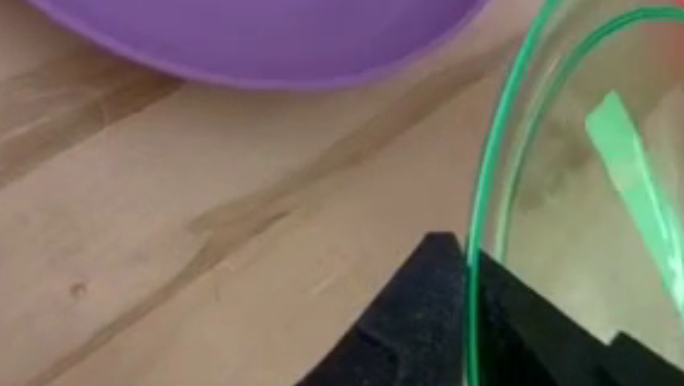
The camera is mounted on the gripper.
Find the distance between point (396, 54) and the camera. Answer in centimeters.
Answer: About 22.3 centimeters
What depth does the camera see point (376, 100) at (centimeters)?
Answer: About 24.5 centimeters
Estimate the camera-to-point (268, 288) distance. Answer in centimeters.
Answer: About 21.8 centimeters
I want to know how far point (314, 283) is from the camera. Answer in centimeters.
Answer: About 22.3 centimeters
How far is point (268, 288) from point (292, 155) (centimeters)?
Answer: About 3.9 centimeters
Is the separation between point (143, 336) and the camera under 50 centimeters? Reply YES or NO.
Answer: YES
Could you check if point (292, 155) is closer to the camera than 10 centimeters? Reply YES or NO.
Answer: NO
